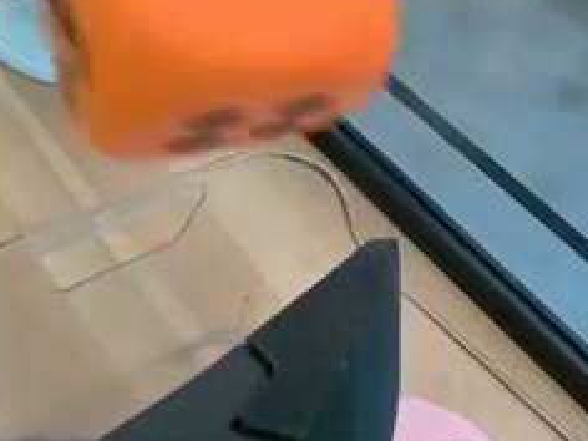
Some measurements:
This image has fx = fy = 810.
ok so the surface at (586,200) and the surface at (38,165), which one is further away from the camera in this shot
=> Probably the surface at (586,200).
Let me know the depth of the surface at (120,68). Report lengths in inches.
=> It's roughly 8.5 inches from the lens.
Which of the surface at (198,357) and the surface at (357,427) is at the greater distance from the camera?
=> That's the surface at (198,357).
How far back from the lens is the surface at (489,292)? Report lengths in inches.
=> Depth: 18.3 inches.
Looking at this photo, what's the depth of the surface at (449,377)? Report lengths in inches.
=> I'd say 16.9 inches.
